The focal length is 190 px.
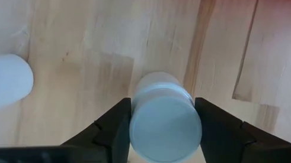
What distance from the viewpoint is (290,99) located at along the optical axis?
0.527ft

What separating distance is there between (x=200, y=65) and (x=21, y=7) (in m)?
0.151

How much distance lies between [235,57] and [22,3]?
0.176m

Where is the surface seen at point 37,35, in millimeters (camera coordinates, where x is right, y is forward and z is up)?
(-87, 156, 37)

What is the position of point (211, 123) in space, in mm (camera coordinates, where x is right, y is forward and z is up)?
(29, 84, -18)

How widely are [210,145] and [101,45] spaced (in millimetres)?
112

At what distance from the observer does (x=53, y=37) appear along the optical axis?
15.6cm

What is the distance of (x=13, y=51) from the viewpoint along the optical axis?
0.523 ft

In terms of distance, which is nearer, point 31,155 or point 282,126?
point 31,155

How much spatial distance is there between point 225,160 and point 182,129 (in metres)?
0.024

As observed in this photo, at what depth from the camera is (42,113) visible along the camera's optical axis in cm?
16.8

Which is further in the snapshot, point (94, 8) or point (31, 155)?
point (94, 8)

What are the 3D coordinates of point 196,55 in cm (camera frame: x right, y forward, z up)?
(4.1, 15.6, 2.1)

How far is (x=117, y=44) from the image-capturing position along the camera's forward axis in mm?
156

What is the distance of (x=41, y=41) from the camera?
0.516ft

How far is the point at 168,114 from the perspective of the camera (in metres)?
0.092

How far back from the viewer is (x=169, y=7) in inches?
5.90

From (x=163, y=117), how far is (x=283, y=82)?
12.6 cm

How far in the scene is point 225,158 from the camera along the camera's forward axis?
0.240ft

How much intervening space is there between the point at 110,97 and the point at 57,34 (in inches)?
2.64

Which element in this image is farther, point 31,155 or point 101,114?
point 101,114
